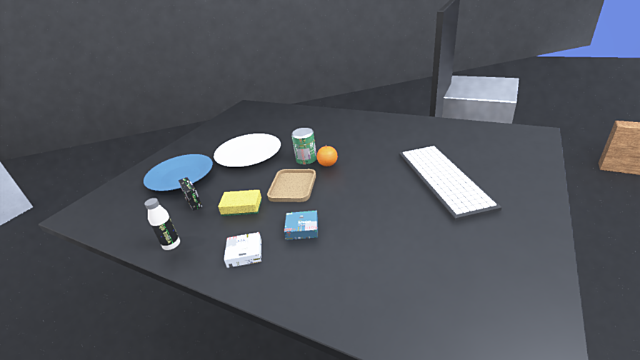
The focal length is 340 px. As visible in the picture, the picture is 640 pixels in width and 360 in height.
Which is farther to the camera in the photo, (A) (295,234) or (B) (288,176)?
(B) (288,176)

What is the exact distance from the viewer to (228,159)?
1266 millimetres

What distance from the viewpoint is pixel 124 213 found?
106.3cm

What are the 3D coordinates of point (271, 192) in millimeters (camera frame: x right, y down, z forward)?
(-152, 39, 1061)

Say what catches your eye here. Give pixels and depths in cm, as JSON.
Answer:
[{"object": "plate", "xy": [247, 150], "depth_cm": 131.7}, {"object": "bottle", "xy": [161, 224], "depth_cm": 85.8}, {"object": "box", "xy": [301, 225], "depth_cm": 88.2}]

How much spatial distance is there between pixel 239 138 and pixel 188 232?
527 millimetres

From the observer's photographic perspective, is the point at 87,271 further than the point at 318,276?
Yes

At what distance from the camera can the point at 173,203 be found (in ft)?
3.533

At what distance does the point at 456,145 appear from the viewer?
3.894 feet

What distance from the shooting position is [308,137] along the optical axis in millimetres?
1130

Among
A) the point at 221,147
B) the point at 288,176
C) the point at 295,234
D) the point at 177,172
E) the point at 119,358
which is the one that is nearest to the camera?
the point at 295,234

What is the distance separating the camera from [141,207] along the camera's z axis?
1.079 m

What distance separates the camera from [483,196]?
0.918 meters

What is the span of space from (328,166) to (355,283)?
48.9 cm

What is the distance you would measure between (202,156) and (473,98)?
162.8 cm

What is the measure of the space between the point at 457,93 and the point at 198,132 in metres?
1.581

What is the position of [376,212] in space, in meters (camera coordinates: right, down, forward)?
(0.153, 0.089, 0.936)

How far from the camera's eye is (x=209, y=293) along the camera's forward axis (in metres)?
0.768
